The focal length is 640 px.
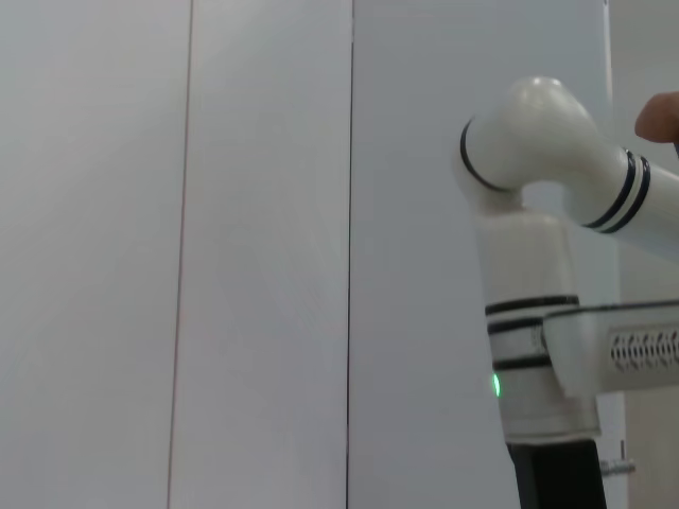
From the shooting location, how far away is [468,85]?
965 millimetres

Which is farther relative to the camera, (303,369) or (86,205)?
(303,369)

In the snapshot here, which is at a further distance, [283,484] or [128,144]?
[283,484]

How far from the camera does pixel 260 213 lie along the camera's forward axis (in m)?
0.794

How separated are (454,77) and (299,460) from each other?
0.594 m

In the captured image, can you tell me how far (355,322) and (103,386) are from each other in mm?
459

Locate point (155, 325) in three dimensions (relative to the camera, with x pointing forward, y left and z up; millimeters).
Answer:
(630, 172, -66)

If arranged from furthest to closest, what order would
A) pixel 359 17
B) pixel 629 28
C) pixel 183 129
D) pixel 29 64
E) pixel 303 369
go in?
pixel 629 28
pixel 359 17
pixel 303 369
pixel 183 129
pixel 29 64

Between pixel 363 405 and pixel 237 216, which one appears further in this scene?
pixel 363 405

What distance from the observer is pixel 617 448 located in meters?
0.848

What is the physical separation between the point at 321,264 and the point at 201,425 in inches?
12.27

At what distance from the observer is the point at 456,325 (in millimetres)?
923

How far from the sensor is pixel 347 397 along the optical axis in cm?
94.8

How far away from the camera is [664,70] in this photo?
173.5 centimetres

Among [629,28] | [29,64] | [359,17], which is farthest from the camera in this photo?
[629,28]

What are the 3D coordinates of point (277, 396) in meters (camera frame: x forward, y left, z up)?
(0.798, 0.068, -0.171)

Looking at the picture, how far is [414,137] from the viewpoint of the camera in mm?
982

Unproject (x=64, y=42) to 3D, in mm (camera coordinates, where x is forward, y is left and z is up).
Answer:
(565, 232, 186)

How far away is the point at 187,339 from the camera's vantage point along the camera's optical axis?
0.667m

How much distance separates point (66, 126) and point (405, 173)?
538 millimetres

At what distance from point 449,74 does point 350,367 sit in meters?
0.464

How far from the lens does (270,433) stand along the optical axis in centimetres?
78.0

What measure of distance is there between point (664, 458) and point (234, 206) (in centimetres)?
136.5
